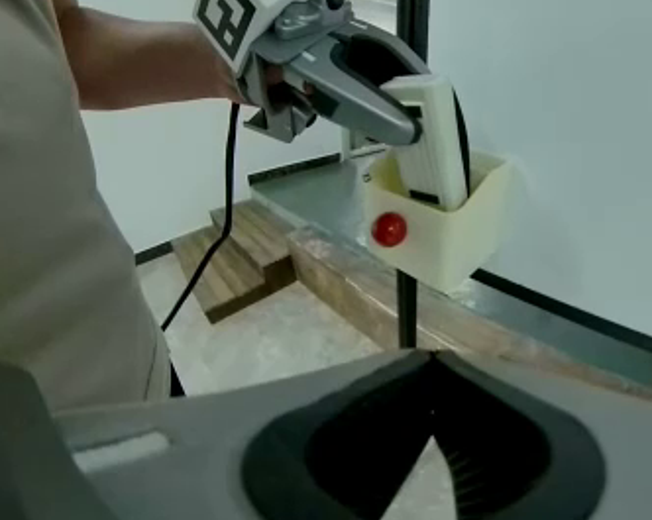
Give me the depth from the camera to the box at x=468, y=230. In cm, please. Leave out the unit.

21.8

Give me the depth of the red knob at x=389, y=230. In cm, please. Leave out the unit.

24.0

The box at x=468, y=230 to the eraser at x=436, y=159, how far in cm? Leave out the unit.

6.8

